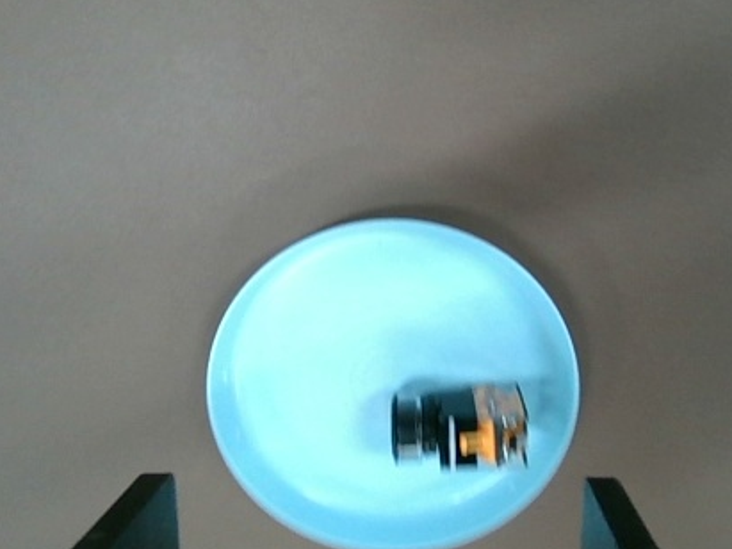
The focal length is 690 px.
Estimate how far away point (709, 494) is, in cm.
38.3
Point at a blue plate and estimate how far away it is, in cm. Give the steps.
Position in the image: (371, 309)
Edges: (209, 387), (577, 387)
Apparent size = 577 - 209 = 368 px
True size: about 18.5 cm
Distance from the camera = focal length * true size / apparent size = 690 * 18.5 / 368 = 34.7 cm
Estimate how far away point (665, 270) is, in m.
0.344
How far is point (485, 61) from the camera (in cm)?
31.4
